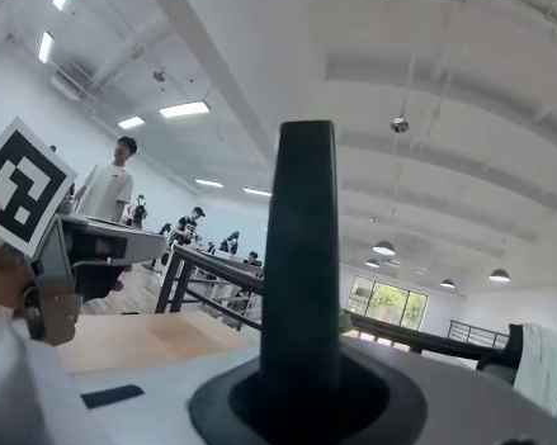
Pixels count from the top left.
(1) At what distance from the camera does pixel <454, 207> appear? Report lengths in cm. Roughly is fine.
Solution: approx. 331cm
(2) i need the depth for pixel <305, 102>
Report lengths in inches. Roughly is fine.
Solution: approx. 83in
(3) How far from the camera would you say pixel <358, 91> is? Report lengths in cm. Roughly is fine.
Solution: approx. 226cm
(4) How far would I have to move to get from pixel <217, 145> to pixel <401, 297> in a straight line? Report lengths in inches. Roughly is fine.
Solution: approx. 284in
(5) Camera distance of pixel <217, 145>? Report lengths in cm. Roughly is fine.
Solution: approx. 519cm
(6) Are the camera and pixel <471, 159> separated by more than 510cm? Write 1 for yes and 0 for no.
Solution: 0
